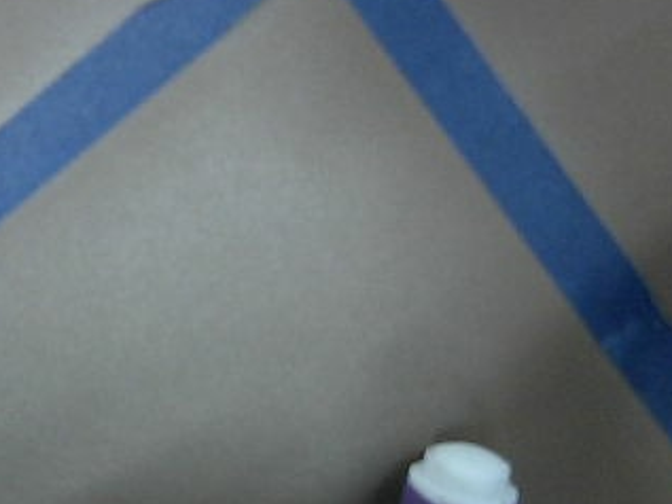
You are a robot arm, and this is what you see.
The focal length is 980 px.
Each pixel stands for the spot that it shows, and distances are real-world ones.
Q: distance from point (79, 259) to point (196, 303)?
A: 1.8 cm.
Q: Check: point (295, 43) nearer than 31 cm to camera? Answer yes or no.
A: Yes.
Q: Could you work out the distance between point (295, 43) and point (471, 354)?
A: 5.1 cm.
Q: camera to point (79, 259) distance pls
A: 14.3 cm.
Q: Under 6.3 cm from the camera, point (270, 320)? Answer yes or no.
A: No.
